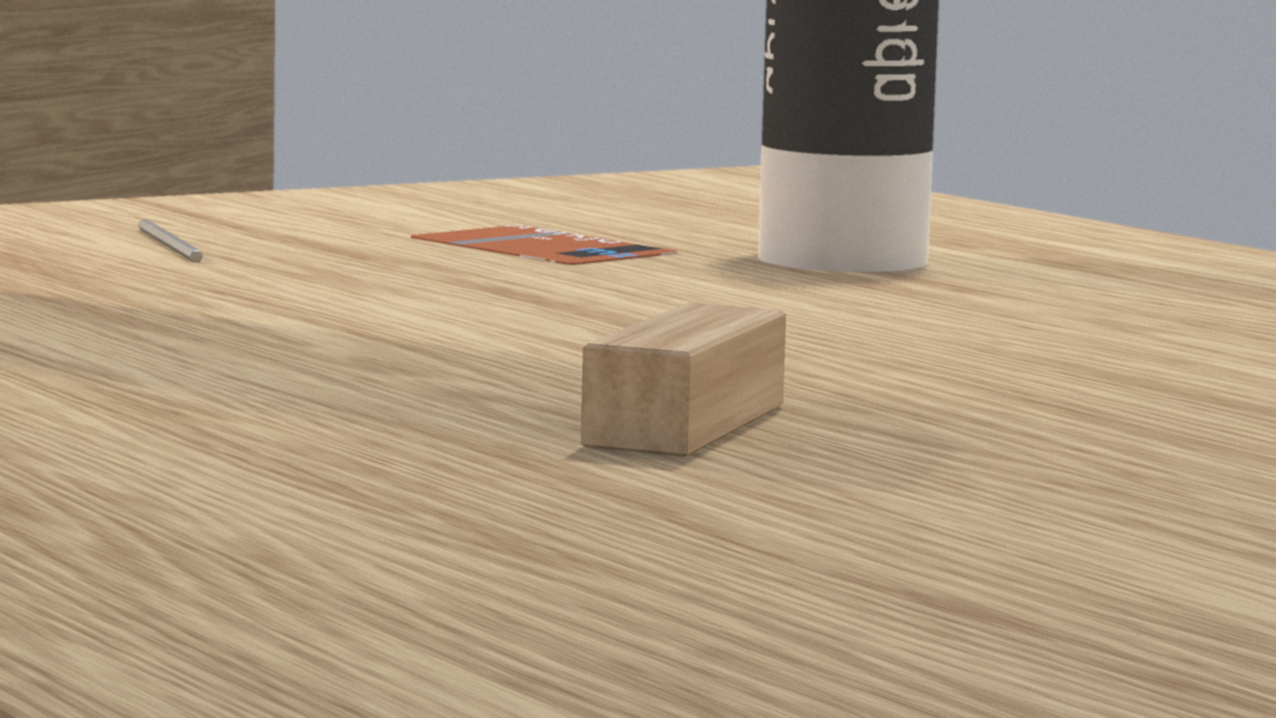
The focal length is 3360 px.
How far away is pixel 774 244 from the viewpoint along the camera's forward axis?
1.170 metres

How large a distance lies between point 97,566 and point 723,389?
0.674 feet

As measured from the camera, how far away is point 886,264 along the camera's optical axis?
3.807 feet

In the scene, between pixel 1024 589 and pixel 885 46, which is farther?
pixel 885 46

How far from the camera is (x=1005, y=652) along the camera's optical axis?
64.6 cm

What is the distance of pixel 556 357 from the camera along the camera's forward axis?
0.967m

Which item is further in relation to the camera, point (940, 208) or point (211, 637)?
point (940, 208)

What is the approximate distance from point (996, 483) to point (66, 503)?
22.0cm

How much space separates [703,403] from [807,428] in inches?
1.79

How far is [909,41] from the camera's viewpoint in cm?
115.1

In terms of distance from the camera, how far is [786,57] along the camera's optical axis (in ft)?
3.794

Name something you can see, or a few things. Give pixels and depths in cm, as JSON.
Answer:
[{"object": "card", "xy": [544, 244], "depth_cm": 119.9}]

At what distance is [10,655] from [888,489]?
247 mm

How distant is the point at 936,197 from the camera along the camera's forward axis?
1.378 m

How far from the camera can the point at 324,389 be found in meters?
0.906

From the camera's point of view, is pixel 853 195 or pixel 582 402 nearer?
pixel 582 402

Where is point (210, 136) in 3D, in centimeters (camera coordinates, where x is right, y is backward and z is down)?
(-78.7, -619.4, -41.0)

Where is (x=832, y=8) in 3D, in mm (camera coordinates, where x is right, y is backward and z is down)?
(66, -1144, -119)
